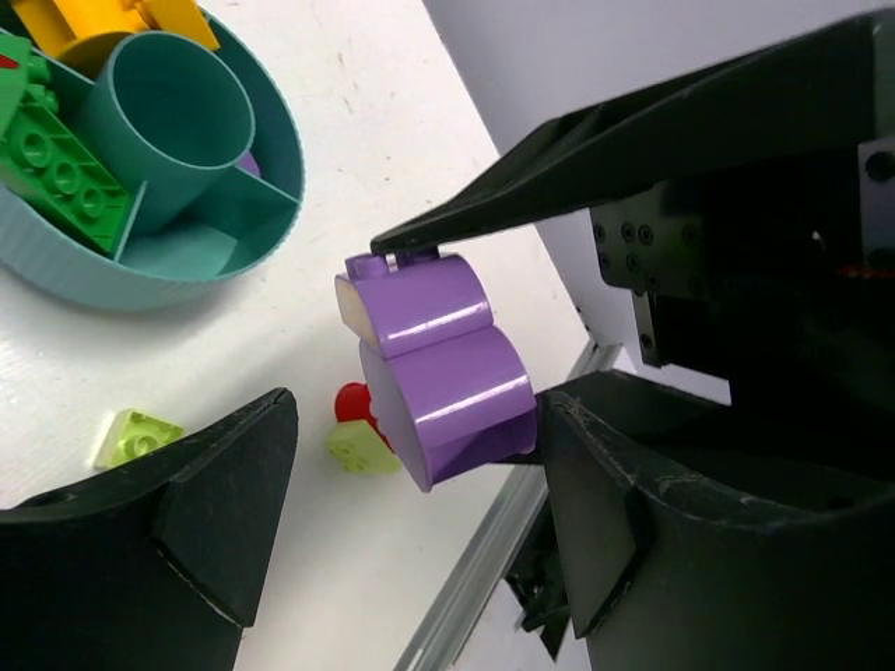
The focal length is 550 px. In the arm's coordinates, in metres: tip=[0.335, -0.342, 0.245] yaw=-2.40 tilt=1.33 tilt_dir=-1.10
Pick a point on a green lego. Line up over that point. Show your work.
Green lego: at (137, 434)
Spot straight below the gripper: (417, 402)
Error right in the picture ≈ -0.001 m
Error up in the picture ≈ 0.016 m, ignoring height (the point only appears below the landing spot because of the viewpoint)
Picture right, in the arm's axes = (cos(yaw), sin(yaw)) = (cos(-2.40), sin(-2.40)) = (-0.737, -0.675)
Picture up, in the arm's axes = (-sin(yaw), cos(yaw)) = (0.675, -0.737)
Move = error right · picture right + error up · picture up = -0.001 · (-0.737, -0.675) + 0.016 · (0.675, -0.737) = (0.012, -0.011) m
Target = tip + move = (0.335, -0.342) + (0.012, -0.011) = (0.347, -0.353) m
Length of the move = √(0.012² + (-0.011)²) = 0.016 m
Lined up to begin with (within 0.02 m)? 0.016 < 0.02, so yes
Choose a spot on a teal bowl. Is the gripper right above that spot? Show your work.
Teal bowl: at (228, 227)
Spot straight below the gripper: (417, 402)
Error right in the picture ≈ 0.020 m, ignoring height (the point only appears left of the landing spot because of the viewpoint)
Error up in the picture ≈ 0.139 m
Picture right, in the arm's axes = (cos(yaw), sin(yaw)) = (cos(-2.40), sin(-2.40)) = (-0.737, -0.675)
Picture up, in the arm's axes = (-sin(yaw), cos(yaw)) = (0.675, -0.737)
Move = error right · picture right + error up · picture up = 0.020 · (-0.737, -0.675) + 0.139 · (0.675, -0.737) = (0.079, -0.116) m
Target = tip + move = (0.335, -0.342) + (0.079, -0.116) = (0.414, -0.458) m
Length of the move = √(0.079² + (-0.116)²) = 0.140 m
Lined up (within 0.02 m)? 0.140 ≥ 0.02, so no
